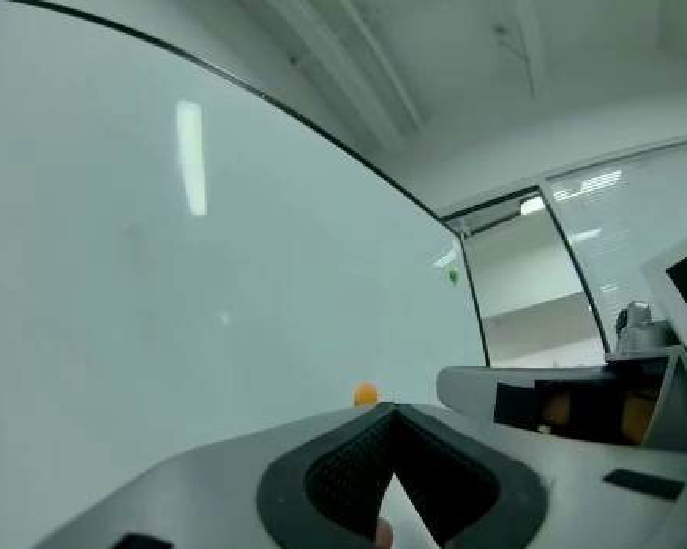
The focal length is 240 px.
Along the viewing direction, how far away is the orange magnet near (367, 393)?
240 millimetres.
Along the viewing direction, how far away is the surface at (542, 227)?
2374 millimetres.
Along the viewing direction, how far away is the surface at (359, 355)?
258 millimetres.
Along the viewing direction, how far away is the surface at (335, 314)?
261 millimetres.
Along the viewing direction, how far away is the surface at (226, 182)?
237 millimetres.
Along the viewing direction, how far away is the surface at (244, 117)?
282 millimetres.
